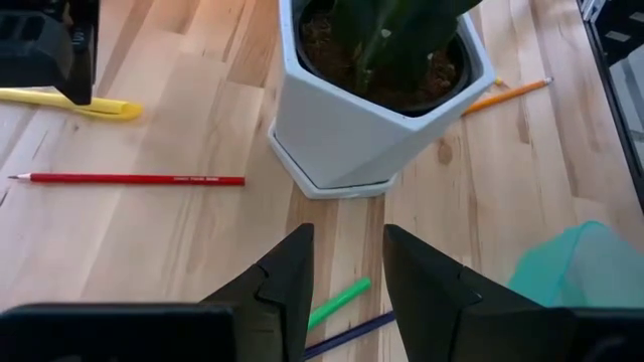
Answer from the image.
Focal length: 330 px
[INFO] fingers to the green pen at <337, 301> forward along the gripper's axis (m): 0.114
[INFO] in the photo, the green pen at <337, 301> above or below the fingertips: below
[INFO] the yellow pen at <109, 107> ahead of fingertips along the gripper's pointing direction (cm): 18.6
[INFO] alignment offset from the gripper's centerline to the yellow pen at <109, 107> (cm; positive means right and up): -19.6, 2.3
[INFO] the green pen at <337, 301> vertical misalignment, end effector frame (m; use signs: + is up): -0.120
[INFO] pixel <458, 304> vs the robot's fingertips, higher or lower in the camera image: lower
